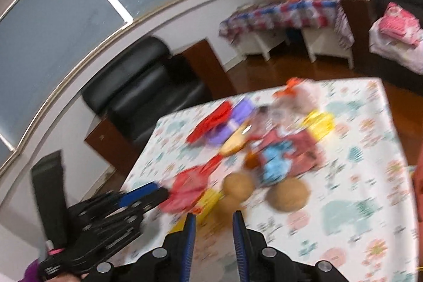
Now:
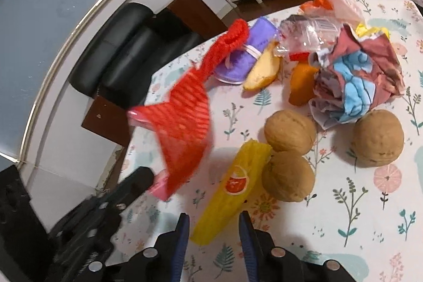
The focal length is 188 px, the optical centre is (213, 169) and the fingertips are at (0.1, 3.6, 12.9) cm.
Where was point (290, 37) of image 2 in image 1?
[254, 122]
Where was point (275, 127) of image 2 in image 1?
[227, 181]
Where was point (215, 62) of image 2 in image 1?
[203, 131]
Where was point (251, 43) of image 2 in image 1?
[233, 117]
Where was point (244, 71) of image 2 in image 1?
[223, 139]
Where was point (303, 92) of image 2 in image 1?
[252, 161]
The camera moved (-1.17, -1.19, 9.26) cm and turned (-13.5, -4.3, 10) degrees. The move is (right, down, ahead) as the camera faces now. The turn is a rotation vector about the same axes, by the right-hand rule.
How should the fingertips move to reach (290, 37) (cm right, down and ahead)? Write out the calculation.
In image 1: (254, 122)
Lens distortion: too large to triangulate
Estimated depth ≈ 11.2 cm
Right of the camera ≈ 6.2 cm
Down from the camera ≈ -10.6 cm
Offset = (right, down, depth) − fingertips = (6.2, -10.6, 11.2) − (0.1, 3.6, 12.9) = (6.1, -14.2, -1.7) cm
Is that point where the fingertips would close? no
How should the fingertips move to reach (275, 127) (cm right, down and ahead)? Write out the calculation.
In image 1: (227, 181)
Lens distortion: too large to triangulate
Estimated depth ≈ 12.2 cm
Right of the camera ≈ 4.2 cm
Down from the camera ≈ -2.9 cm
Offset = (right, down, depth) − fingertips = (4.2, -2.9, 12.2) − (0.1, 3.6, 12.9) = (4.1, -6.5, -0.7) cm
Is that point where the fingertips would close? no
